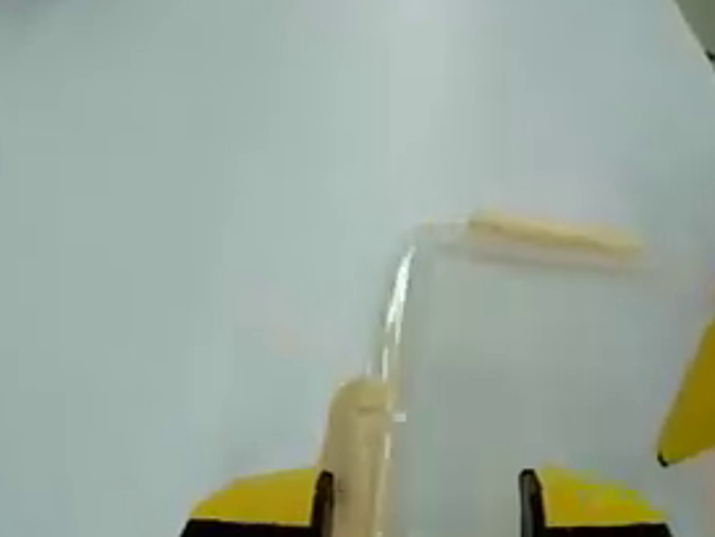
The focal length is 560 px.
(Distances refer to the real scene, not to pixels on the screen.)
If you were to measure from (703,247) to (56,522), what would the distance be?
13.22 inches

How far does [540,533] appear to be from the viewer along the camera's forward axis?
8.1cm

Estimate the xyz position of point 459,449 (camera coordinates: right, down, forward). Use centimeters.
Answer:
(3.8, 7.0, 20.3)

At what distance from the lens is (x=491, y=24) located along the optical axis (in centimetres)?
35.5

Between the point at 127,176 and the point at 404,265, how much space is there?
147 millimetres

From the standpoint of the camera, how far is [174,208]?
255 millimetres

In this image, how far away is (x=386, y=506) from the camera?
191mm

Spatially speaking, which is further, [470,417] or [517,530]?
[470,417]

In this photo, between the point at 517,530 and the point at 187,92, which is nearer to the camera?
the point at 517,530

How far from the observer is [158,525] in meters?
0.181

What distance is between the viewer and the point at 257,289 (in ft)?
0.772

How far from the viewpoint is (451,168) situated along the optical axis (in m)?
0.278

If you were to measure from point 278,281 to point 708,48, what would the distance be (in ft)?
7.466

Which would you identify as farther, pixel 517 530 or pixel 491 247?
pixel 491 247

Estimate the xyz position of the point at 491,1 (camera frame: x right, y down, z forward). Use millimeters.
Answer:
(97, -200, 374)

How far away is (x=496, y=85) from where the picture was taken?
318 mm

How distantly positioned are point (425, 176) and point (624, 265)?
11.0 centimetres

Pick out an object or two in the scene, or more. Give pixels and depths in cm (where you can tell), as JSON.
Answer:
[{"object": "clear plastic food container", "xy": [514, 381]}, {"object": "white desk", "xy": [72, 145], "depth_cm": 27.3}]
